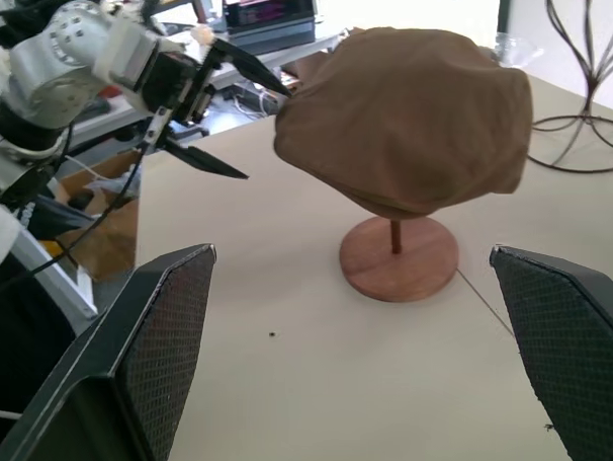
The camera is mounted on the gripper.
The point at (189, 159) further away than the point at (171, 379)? Yes.
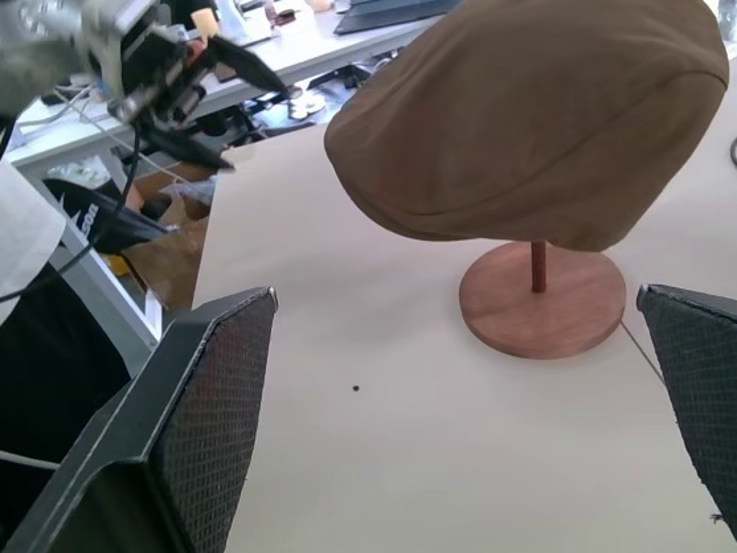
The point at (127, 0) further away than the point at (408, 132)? Yes.
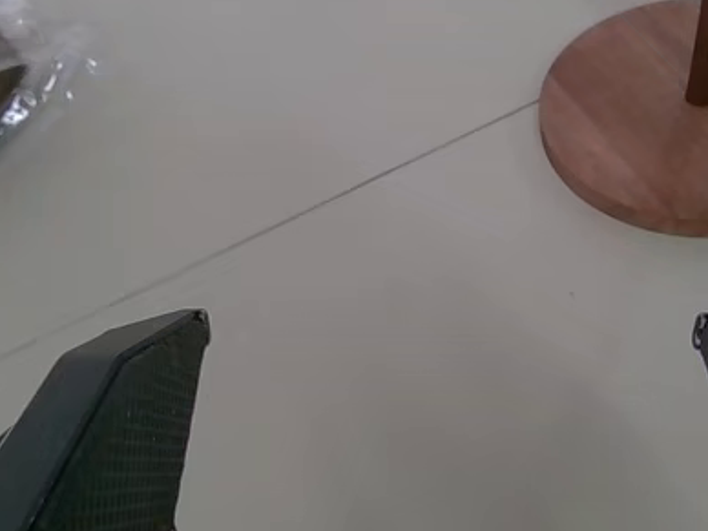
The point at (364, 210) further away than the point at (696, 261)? Yes.
